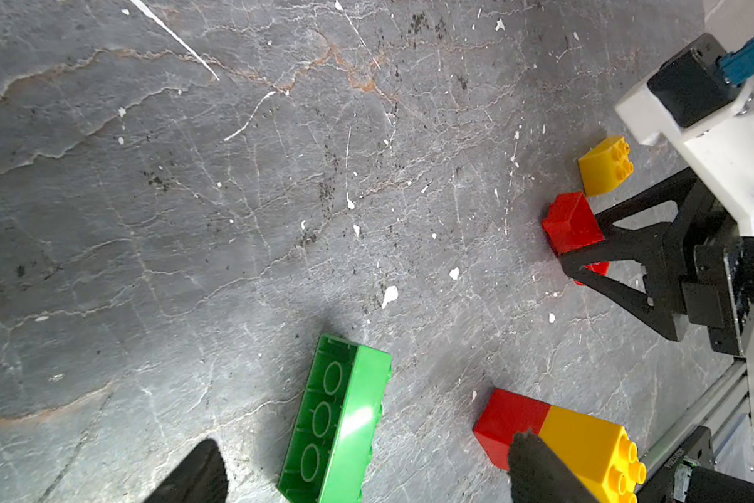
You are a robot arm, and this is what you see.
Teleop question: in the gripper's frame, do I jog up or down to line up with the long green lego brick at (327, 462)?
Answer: down
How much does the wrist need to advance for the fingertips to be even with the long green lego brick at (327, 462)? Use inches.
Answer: 1.7 inches
